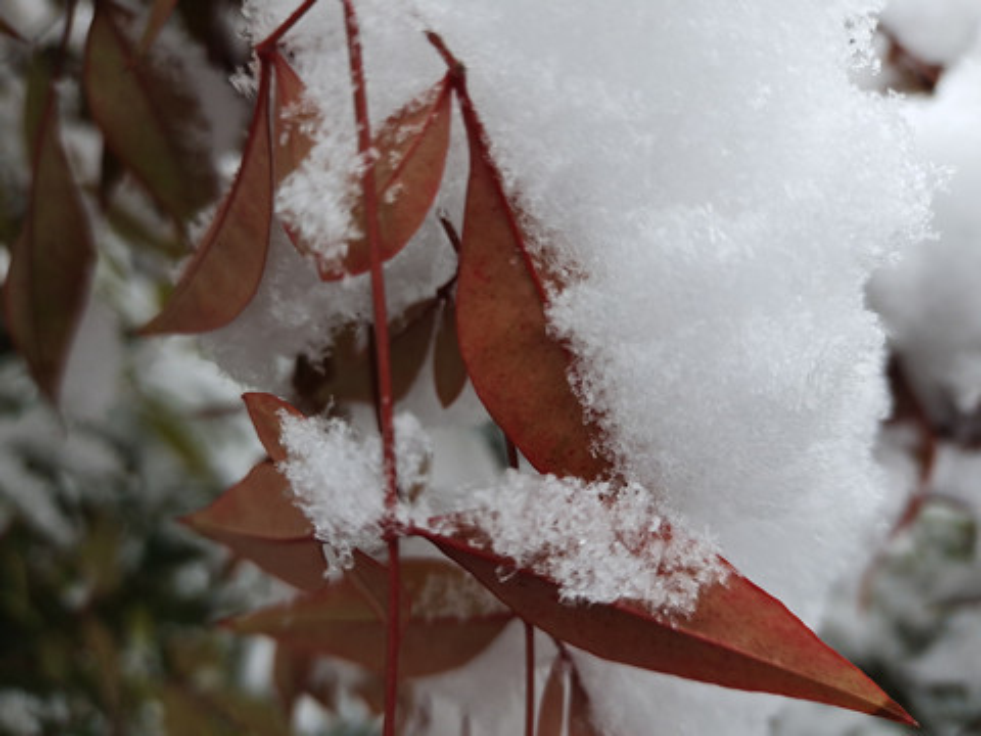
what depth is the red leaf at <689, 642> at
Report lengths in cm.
Maybe 14.5 centimeters.

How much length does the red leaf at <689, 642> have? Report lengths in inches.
Roughly 1.9 inches at its longest.

